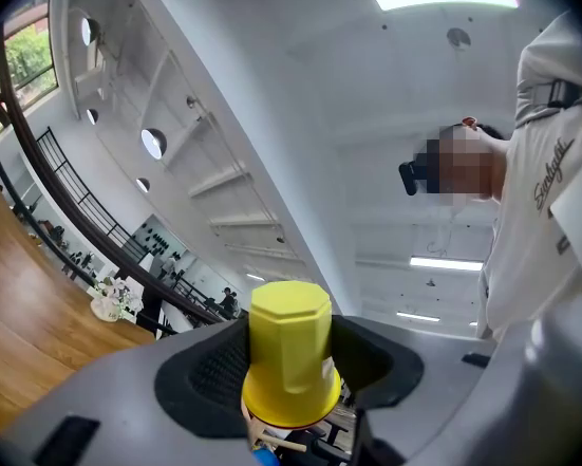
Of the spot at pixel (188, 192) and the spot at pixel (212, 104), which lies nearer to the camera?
spot at pixel (212, 104)
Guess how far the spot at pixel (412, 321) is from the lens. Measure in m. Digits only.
4.28
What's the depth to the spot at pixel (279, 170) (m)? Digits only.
1.51
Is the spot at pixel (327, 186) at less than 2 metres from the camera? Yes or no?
no
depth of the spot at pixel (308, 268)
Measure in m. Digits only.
2.47
